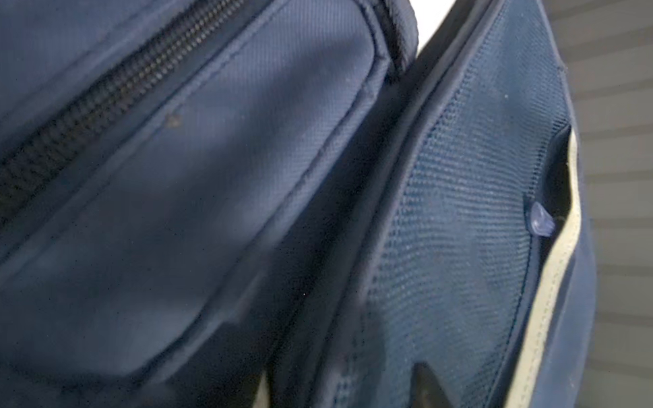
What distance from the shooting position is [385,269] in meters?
0.11

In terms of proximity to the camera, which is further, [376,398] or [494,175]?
[494,175]

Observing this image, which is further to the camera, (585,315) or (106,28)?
(585,315)

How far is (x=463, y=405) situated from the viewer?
0.496ft

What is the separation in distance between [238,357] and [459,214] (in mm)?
83

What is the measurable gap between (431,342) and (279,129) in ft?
0.24

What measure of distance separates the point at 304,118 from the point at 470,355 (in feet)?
0.32

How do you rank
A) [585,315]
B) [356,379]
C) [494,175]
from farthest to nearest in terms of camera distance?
[585,315]
[494,175]
[356,379]

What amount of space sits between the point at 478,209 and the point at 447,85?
0.04 meters

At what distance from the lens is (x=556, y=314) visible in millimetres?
206

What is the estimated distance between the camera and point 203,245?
0.09m

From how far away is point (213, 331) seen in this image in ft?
0.29

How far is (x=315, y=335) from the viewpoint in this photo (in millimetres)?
98

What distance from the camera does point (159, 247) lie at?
81 mm

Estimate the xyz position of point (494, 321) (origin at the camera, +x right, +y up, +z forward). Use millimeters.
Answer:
(61, -38, 171)

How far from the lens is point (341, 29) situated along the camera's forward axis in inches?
4.44

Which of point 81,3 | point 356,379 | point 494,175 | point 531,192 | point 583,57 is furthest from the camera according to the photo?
point 583,57

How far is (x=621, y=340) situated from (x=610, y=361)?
3.1cm

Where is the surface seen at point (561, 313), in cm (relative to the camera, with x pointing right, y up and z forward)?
(10.4, -4.4, 20.7)

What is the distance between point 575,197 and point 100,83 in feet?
0.74

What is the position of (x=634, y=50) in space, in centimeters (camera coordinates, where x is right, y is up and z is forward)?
(42.3, 19.6, 58.8)

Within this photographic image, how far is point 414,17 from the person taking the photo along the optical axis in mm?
140
